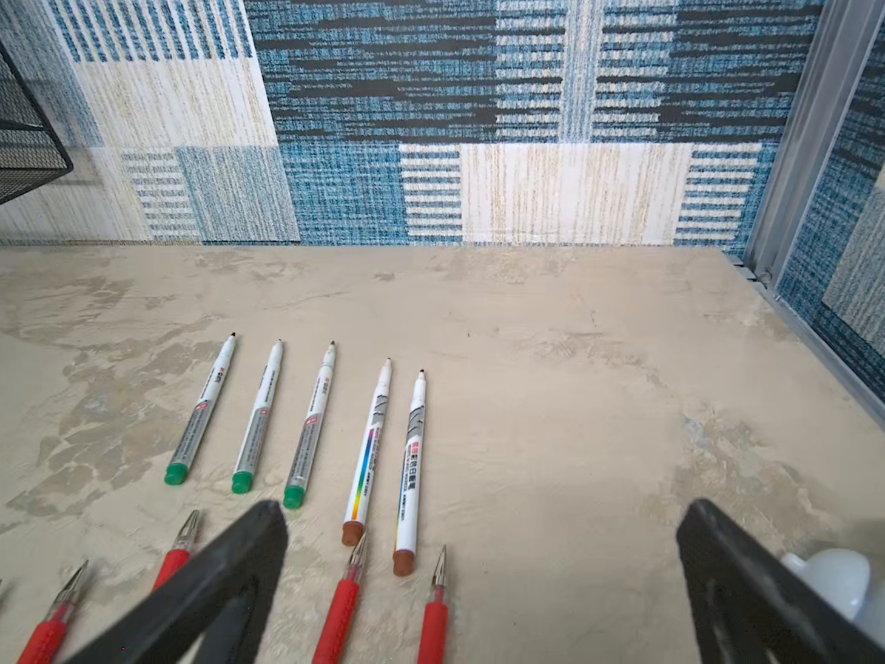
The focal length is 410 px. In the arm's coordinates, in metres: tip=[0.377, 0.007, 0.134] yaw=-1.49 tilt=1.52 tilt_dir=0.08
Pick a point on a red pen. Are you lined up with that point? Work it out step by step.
Red pen: at (47, 637)
Spot straight below the gripper: below the image
Gap right in the image ≈ -0.188 m
Gap up in the image ≈ 0.029 m
Image right, in the arm's axes = (cos(yaw), sin(yaw)) = (cos(-1.49), sin(-1.49)) = (0.081, -0.997)
Image up, in the arm's axes = (-sin(yaw), cos(yaw)) = (0.997, 0.081)
Move = gap right × image right + gap up × image up = -0.188 × (0.081, -0.997) + 0.029 × (0.997, 0.081) = (0.014, 0.190) m
Target = tip + move = (0.377, 0.007) + (0.014, 0.190) = (0.391, 0.197) m
Distance to move = √(0.014² + 0.190²) = 0.191 m
Lined up (within 0.02 m)? 0.191 ≥ 0.02, so no
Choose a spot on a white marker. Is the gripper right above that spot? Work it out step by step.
White marker: at (257, 425)
Spot straight below the gripper: below the image
Gap right in the image ≈ -0.146 m
Gap up in the image ≈ 0.135 m
Image right, in the arm's axes = (cos(yaw), sin(yaw)) = (cos(-1.49), sin(-1.49)) = (0.081, -0.997)
Image up, in the arm's axes = (-sin(yaw), cos(yaw)) = (0.997, 0.081)
Move = gap right × image right + gap up × image up = -0.146 × (0.081, -0.997) + 0.135 × (0.997, 0.081) = (0.123, 0.156) m
Target = tip + move = (0.377, 0.007) + (0.123, 0.156) = (0.500, 0.163) m
Distance to move = √(0.123² + 0.156²) = 0.199 m
Lined up (within 0.02 m)? 0.199 ≥ 0.02, so no
